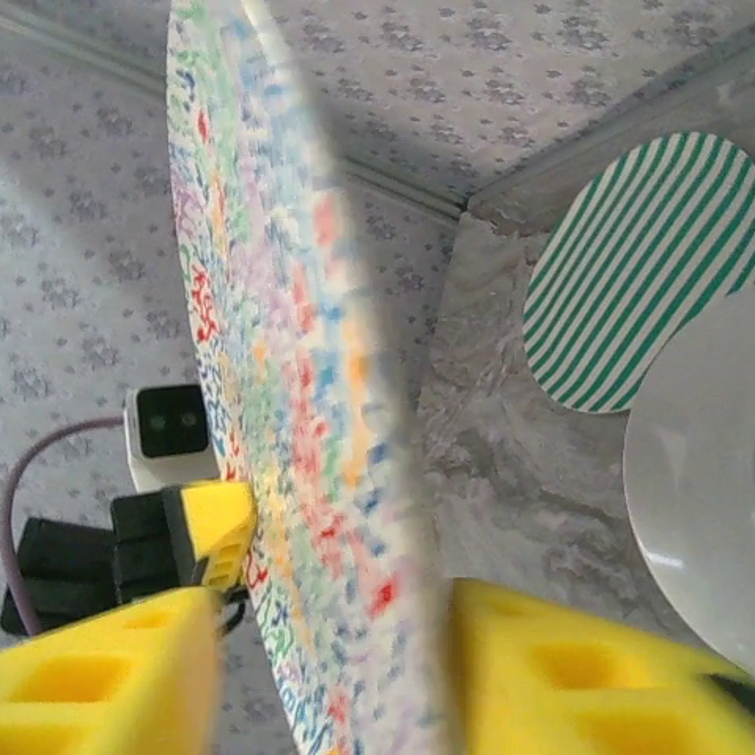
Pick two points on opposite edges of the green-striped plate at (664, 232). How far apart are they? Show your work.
Physical size: about 25.6 cm
Opposite edges: (532, 371), (748, 156)
Size in pixels = sqrt((748 - 532)^2 + (371 - 156)^2) = 305 px
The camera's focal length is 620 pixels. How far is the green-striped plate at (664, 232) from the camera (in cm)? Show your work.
Distance from the camera = focal length * physical size / size in pixels = 620 * 25.6 / 305 = 52.0 cm
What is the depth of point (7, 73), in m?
0.739
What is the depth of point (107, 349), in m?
0.770
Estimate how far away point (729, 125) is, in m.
0.497
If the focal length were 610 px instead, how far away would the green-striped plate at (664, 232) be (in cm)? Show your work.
Distance from the camera = focal length * physical size / size in pixels = 610 * 25.6 / 305 = 51.2 cm
